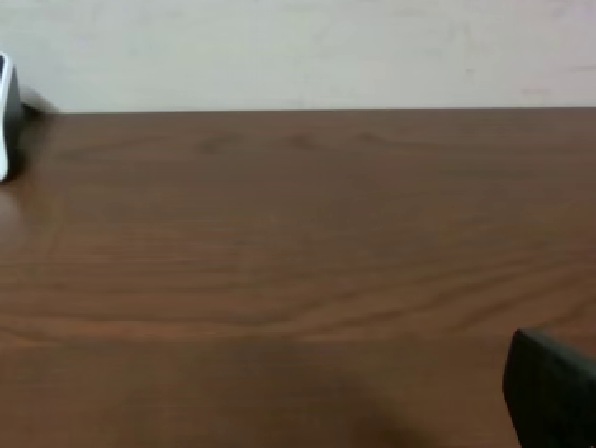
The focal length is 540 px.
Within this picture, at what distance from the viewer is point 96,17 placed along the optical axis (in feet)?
1.724

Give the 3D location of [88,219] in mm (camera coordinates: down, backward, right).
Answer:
(-4, -411, -168)

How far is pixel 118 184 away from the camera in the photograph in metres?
0.458

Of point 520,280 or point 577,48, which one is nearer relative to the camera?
point 520,280

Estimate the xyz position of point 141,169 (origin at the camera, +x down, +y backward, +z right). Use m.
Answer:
(-0.051, -0.483, -0.146)

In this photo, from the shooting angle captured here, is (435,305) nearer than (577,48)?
Yes

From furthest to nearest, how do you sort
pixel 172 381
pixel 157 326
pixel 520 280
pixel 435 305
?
1. pixel 520 280
2. pixel 435 305
3. pixel 157 326
4. pixel 172 381

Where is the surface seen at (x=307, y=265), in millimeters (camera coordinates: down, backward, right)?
(29, -385, 5)

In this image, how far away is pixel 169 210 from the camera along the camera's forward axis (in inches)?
16.88

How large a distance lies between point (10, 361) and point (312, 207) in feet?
0.830

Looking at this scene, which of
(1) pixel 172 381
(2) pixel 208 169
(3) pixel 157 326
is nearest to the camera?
(1) pixel 172 381

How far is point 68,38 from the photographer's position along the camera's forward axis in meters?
0.532

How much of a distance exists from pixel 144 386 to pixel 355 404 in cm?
11.3

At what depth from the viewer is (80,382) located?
0.284 meters

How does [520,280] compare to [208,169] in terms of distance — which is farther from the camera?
[208,169]

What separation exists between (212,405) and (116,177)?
25.8 centimetres

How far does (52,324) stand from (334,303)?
0.585ft

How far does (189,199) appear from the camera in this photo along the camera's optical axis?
0.445 metres

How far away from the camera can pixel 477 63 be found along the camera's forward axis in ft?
2.044

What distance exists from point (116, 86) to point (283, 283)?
339mm

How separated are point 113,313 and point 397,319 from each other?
17.8 cm

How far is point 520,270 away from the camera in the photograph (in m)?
0.399

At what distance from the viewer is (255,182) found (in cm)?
47.6
